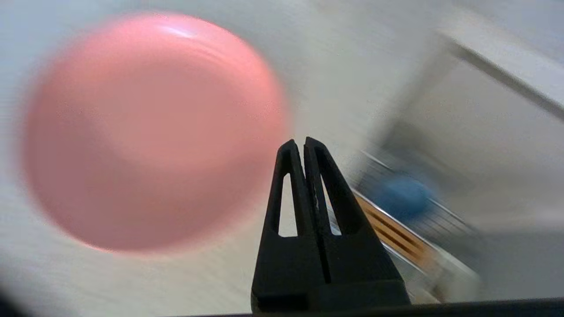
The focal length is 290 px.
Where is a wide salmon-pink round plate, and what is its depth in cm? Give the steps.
Position in the image: (157, 118)
Edge pixels: (24, 137), (286, 126)
Apparent span = sqrt((286 - 24)^2 + (137 - 126)^2) = 262 px
Real span ≈ 20.0 cm
Distance = focal length * real span / apparent span = 290 * 20.0 / 262 = 22.1 cm
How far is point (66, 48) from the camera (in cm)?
23.7
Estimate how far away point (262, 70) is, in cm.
25.0
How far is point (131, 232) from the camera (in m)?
0.210
